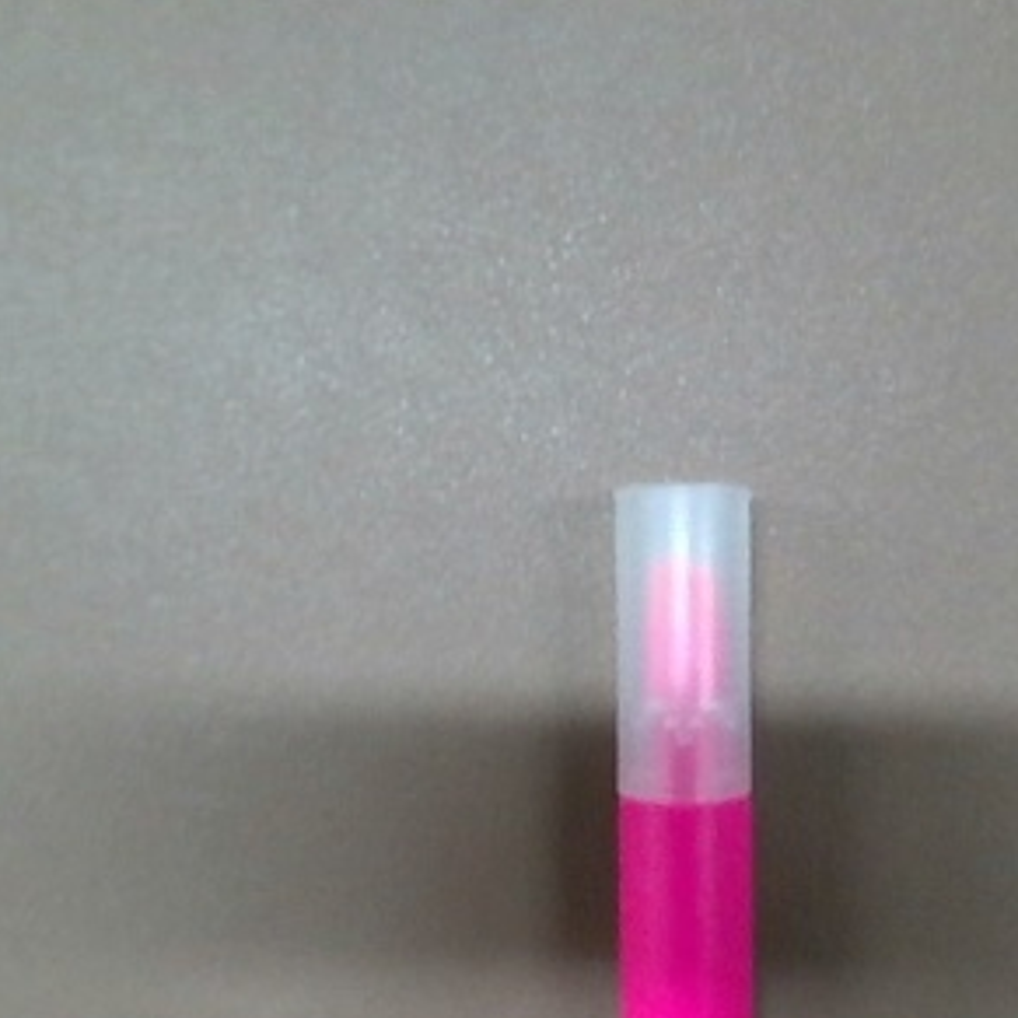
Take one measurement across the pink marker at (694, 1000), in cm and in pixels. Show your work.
Real span ≈ 1.5 cm
Edges: (621, 1001), (754, 1000)
Span in pixels = √((754 − 621)² + (1001 − 1000)²) = 133 px
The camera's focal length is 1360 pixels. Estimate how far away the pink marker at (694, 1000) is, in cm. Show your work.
Distance = focal length × real span / span in pixels = 1360 × 1.5 / 133 = 15.3 cm
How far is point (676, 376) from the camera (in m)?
0.156
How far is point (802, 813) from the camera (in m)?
0.161
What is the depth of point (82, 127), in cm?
15.3
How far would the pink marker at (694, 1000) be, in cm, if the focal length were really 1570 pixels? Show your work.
Distance = focal length × real span / span in pixels = 1570 × 1.5 / 133 = 17.7 cm
